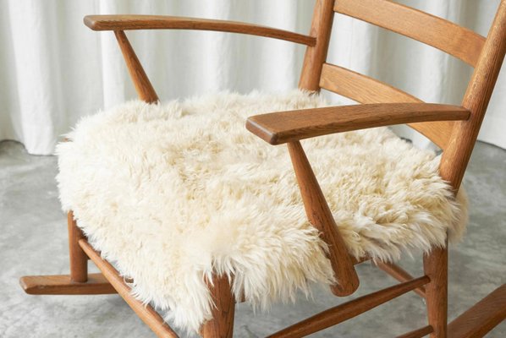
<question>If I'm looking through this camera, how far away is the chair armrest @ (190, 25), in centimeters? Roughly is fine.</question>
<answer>roughly 194 cm</answer>
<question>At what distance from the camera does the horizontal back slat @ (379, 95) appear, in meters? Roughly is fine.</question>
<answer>roughly 1.93 m</answer>
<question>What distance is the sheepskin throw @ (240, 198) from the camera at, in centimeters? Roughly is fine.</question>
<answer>roughly 162 cm</answer>
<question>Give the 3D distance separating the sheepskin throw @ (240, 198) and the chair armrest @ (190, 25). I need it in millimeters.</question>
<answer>roughly 450 mm</answer>
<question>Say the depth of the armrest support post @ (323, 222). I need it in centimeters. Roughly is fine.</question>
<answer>roughly 156 cm</answer>
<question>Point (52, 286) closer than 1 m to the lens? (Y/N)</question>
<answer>N</answer>
